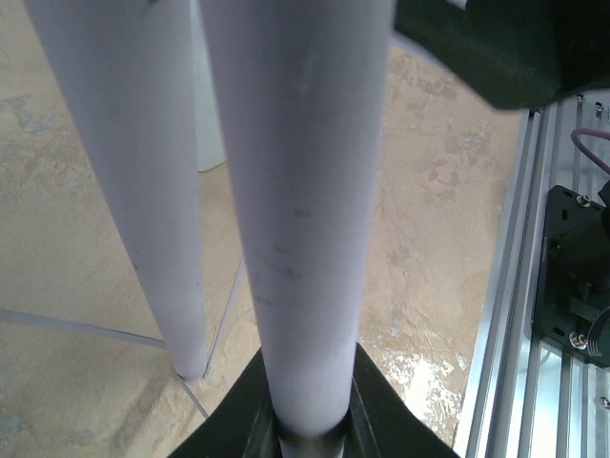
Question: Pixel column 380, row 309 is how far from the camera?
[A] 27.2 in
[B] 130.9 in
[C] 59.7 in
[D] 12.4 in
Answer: D

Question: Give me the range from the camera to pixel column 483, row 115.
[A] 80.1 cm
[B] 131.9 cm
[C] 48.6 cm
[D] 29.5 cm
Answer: C

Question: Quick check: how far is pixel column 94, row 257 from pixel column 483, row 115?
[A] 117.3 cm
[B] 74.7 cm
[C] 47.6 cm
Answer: C

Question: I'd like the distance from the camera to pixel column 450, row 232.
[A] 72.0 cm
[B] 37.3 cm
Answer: B

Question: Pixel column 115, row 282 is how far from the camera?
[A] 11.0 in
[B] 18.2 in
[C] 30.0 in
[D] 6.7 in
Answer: A

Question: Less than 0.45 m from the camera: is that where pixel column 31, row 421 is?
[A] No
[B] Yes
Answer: B

